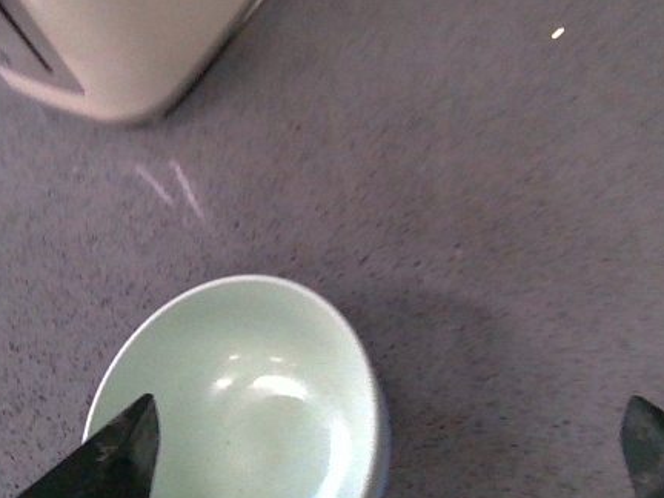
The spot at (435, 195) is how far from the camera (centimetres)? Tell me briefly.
The estimated depth of the spot at (435, 195) from the camera is 33.9 centimetres.
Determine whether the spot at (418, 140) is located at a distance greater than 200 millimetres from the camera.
Yes.
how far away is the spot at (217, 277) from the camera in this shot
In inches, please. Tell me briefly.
In camera coordinates, the spot at (217, 277) has a depth of 13.3 inches.
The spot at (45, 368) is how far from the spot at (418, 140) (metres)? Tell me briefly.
A string stretched from the spot at (418, 140) to the spot at (45, 368) would measure 0.244 metres.
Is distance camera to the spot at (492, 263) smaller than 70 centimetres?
Yes.
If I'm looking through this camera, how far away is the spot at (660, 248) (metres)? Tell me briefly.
Looking through the camera, the spot at (660, 248) is about 0.306 metres away.
